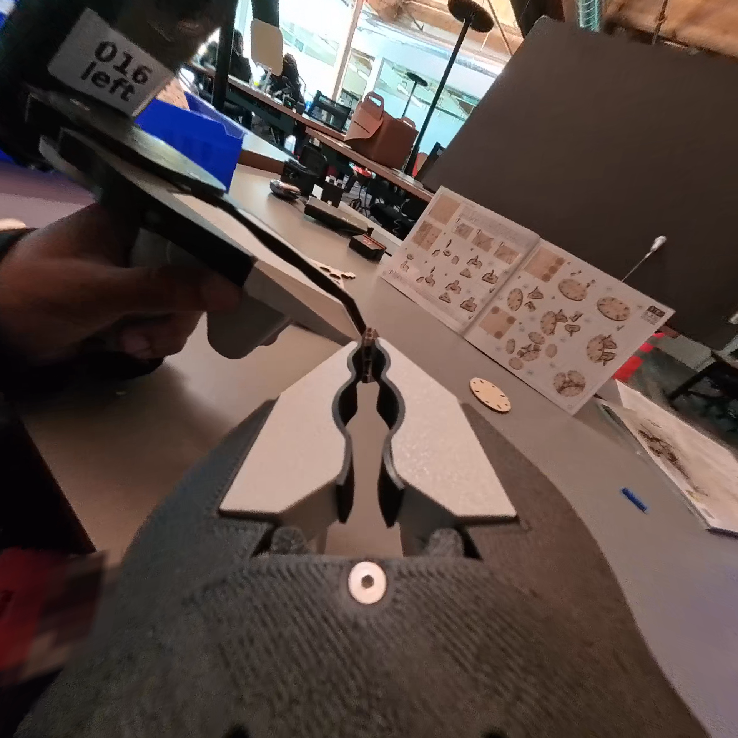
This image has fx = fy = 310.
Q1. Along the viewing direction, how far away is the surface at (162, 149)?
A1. That's 15cm.

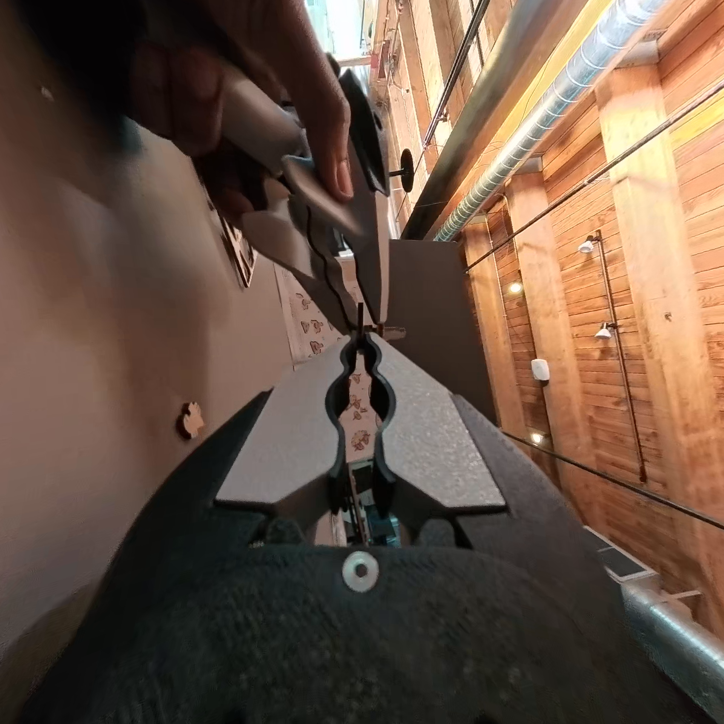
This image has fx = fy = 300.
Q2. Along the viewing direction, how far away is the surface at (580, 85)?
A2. That's 202cm.

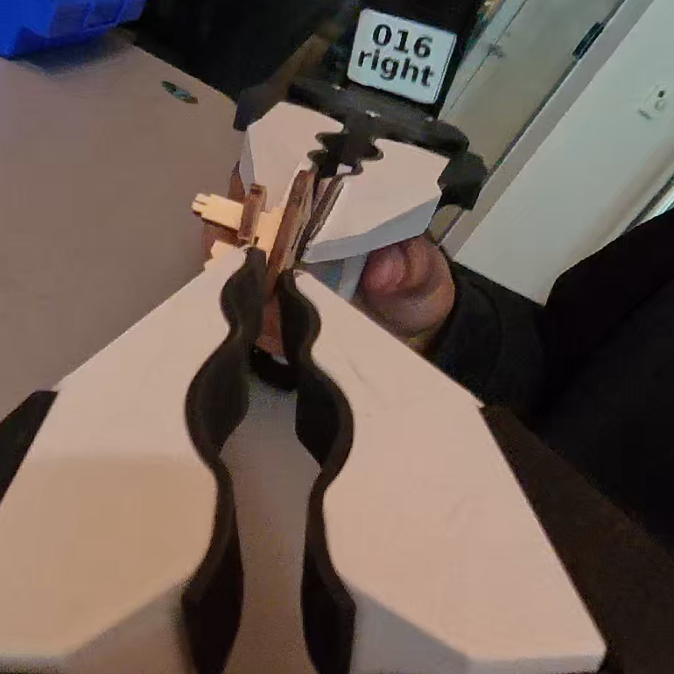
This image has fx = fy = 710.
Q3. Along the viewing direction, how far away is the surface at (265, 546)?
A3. That's 23cm.

